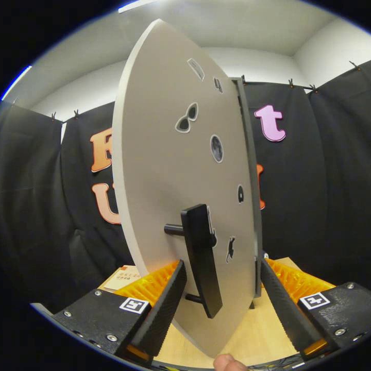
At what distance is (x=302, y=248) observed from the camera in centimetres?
79.1

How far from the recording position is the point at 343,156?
635 millimetres

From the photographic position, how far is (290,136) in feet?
2.65

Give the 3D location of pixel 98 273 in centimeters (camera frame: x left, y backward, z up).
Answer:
(68.4, -96.2, -70.6)

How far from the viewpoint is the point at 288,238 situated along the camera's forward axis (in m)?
0.82

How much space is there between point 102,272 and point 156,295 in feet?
4.17

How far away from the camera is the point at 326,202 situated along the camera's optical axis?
75.8 cm

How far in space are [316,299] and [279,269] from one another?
60mm

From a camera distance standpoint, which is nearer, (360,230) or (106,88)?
(360,230)

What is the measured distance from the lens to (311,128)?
2.533 feet

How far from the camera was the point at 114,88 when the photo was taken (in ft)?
3.58

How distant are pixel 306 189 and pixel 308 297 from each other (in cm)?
97.4

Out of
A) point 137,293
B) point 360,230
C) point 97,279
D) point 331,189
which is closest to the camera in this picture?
point 137,293

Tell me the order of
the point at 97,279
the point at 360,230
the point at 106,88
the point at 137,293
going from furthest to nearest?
the point at 106,88 → the point at 97,279 → the point at 360,230 → the point at 137,293

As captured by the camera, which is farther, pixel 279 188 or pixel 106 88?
pixel 106 88

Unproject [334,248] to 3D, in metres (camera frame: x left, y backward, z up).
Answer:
(-0.917, -0.680, -0.465)

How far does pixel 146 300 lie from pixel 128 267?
899mm

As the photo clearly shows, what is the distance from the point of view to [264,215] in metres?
0.85

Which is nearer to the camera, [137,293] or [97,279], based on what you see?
[137,293]

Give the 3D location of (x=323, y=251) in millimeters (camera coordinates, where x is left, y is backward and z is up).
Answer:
(-884, -749, -509)

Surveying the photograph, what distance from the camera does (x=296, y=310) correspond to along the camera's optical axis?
0.05 meters

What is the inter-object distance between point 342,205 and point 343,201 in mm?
29

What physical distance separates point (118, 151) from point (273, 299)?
0.553 feet
